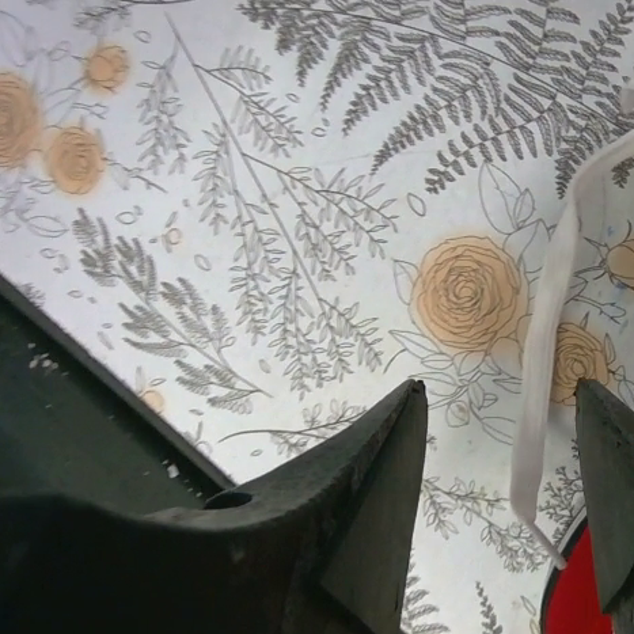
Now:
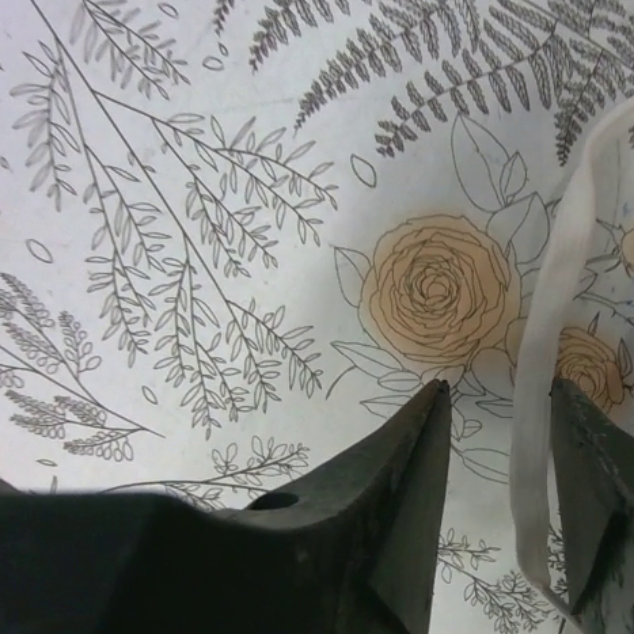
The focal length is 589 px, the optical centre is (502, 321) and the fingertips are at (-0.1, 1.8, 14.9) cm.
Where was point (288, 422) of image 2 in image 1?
[357, 390]
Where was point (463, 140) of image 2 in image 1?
[487, 181]
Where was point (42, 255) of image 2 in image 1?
[204, 265]
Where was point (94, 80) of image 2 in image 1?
[244, 146]
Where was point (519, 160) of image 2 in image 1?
[528, 195]
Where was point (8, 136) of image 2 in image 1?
[190, 185]
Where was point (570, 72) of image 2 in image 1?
[567, 128]
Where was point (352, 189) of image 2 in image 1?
[408, 218]
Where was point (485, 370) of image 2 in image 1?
[500, 355]
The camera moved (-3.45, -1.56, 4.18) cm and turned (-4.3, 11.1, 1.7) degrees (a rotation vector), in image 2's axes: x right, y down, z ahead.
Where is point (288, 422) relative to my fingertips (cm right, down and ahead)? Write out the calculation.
Same point in image 1: (357, 390)
Lens distortion: small
Corrected for the turn = (357, 390) rotated by (4.3, -11.1, -1.7) degrees = (231, 355)
Parallax in y = 355 − 422 = -67 px
Pixels from centre = 355 − 321 = 34 px
Depth = (focal length × move down − pixels from centre × move ahead) / parallax = (589 × (-1.56) − 34 × 4.18) / (-67) = (-918.84 − 142.12) / (-67) = -1060.96 / (-67) = 15.8 cm
Right of the camera = (x − centre x) × depth / focal length = (288 − 502) × 15.8 / 589 = -5.7 cm
Down from the camera = (y − centre y) × depth / focal length = (422 − 321) × 15.8 / 589 = 2.7 cm
From the fingertips = (right, down, depth) − fingertips = (-5.7, 2.7, 15.8) − (-0.1, 1.8, 14.9) = (-5.6, 0.9, 0.9) cm
Is that point where the fingertips would close? no
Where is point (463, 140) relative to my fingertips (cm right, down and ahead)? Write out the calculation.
Same point in image 1: (487, 181)
Lens distortion: small
Corrected for the turn = (487, 181) rotated by (4.3, -11.1, -1.7) degrees = (364, 131)
Parallax in x = 364 − 463 = -99 px
Pixels from centre = 364 − 502 = -138 px
Depth = (focal length × move right − pixels from centre × move ahead) / parallax = (589 × (-3.45) − (-138) × 4.18) / (-99) = (-2032.05 − (-576.84)) / (-99) = -1455.21 / (-99) = 14.7 cm
Right of the camera = (x − centre x) × depth / focal length = (463 − 502) × 14.7 / 589 = -1.0 cm
Down from the camera = (y − centre y) × depth / focal length = (140 − 321) × 14.7 / 589 = -4.5 cm
From the fingertips = (right, down, depth) − fingertips = (-1.0, -4.5, 14.7) − (-0.1, 1.8, 14.9) = (-0.9, -6.3, -0.2) cm
Is that point where the fingertips would close? no
